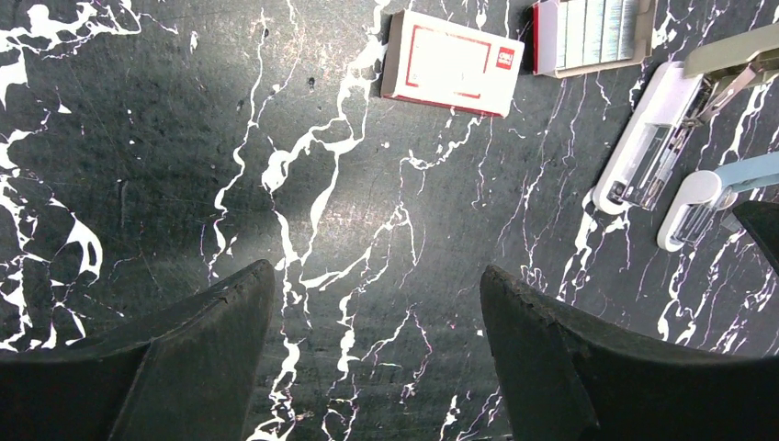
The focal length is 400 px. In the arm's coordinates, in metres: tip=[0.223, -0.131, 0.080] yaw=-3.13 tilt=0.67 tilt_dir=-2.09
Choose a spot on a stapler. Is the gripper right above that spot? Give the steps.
Stapler: at (694, 86)
Spot straight below the gripper: (329, 220)
Gap right in the picture ≈ 0.223 m
Gap up in the picture ≈ 0.070 m
Picture right, in the arm's axes = (cos(yaw), sin(yaw)) = (cos(-3.13), sin(-3.13)) = (-1.000, -0.012)
Picture up, in the arm's axes = (-sin(yaw), cos(yaw)) = (0.012, -1.000)
Move = gap right · picture right + gap up · picture up = 0.223 · (-1.000, -0.012) + 0.070 · (0.012, -1.000) = (-0.222, -0.073) m
Goal = tip + move = (0.223, -0.131) + (-0.222, -0.073) = (0.001, -0.204) m
Length of the move = √((-0.222)² + (-0.073)²) = 0.234 m
Lined up (within 0.02 m)? 0.234 ≥ 0.02, so no
